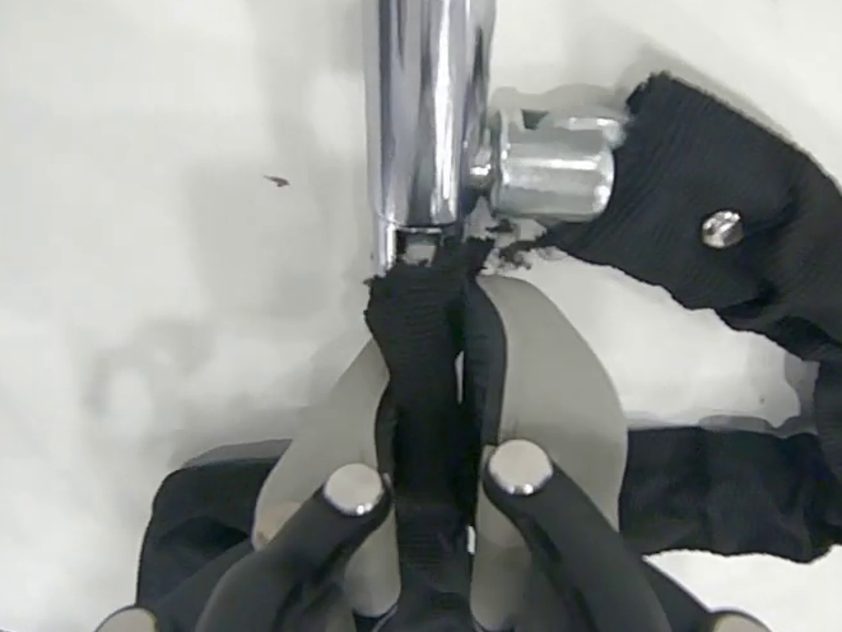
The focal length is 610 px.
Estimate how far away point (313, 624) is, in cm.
7.7
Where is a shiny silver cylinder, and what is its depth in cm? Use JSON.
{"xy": [426, 18], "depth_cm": 8.1}
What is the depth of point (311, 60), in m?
0.10
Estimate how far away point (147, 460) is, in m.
0.16
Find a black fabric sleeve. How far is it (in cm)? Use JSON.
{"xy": [812, 279], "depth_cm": 10.6}
